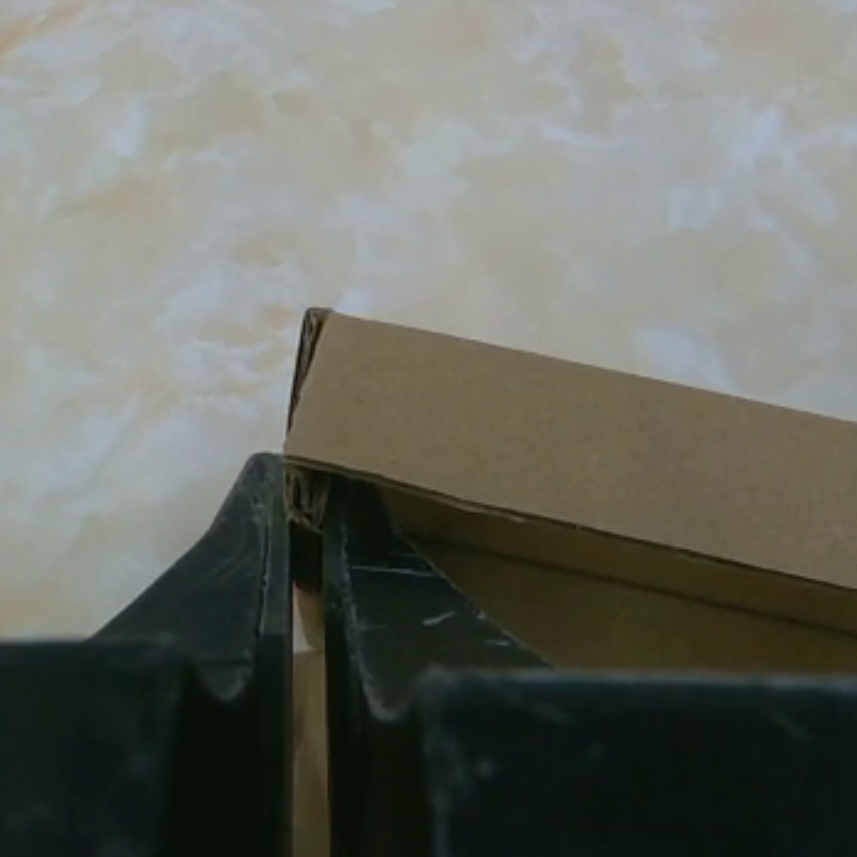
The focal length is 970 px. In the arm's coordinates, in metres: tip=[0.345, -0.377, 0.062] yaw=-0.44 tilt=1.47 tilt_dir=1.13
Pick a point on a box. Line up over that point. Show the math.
Box: pixel (641, 523)
Where the gripper would land: (311, 477)
Error right in the picture ≈ 0.039 m
Error up in the picture ≈ -0.022 m
Picture right, in the arm's axes = (cos(yaw), sin(yaw)) = (cos(-0.44), sin(-0.44)) = (0.905, -0.426)
Picture up, in the arm's axes = (-sin(yaw), cos(yaw)) = (0.426, 0.905)
Move = error right × picture right + error up × picture up = 0.039 × (0.905, -0.426) + (-0.022) × (0.426, 0.905) = (0.026, -0.037) m
Target = tip + move = (0.345, -0.377) + (0.026, -0.037) = (0.371, -0.414) m
Distance to move = √(0.026² + (-0.037)²) = 0.045 m
Lined up to begin with (within 0.02 m)? 0.045 ≥ 0.02, so no
